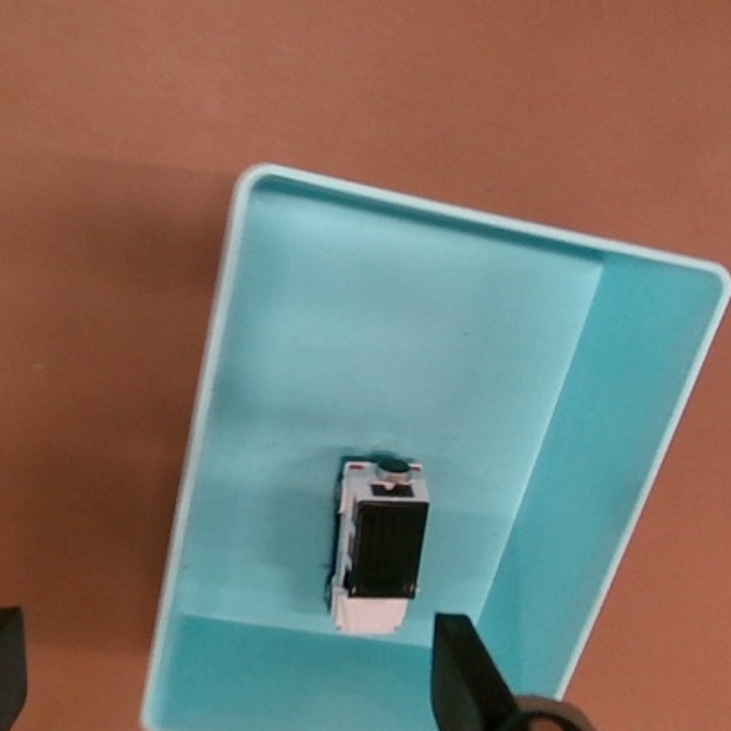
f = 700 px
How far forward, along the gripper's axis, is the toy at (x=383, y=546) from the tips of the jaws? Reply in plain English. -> Still 24.9 cm.
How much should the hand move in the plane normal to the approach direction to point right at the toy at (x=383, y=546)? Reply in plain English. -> Shift 7.5 cm to the right and 7.1 cm down.
